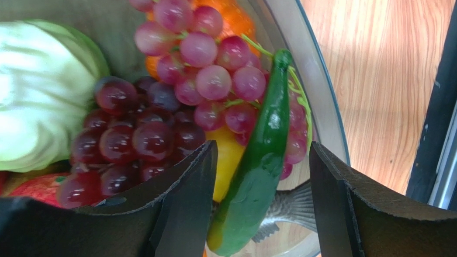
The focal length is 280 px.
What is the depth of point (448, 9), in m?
0.23
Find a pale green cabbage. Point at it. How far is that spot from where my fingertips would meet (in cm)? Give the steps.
Where the fingertips would meet: pixel (264, 151), depth ≈ 14.9 cm
Pale green cabbage: pixel (45, 67), depth ≈ 15.1 cm
Ahead = object depth - fingertip depth = 15.1 - 14.9 = 0.2 cm
Right of the fingertips ≈ -11.8 cm
Down from the fingertips ≈ -4.5 cm
Total distance = √(ahead² + right² + down²) = √(0.2² + (-11.8)² + (-4.5)²) = 12.6 cm
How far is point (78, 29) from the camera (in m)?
0.22
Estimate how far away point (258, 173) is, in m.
0.15
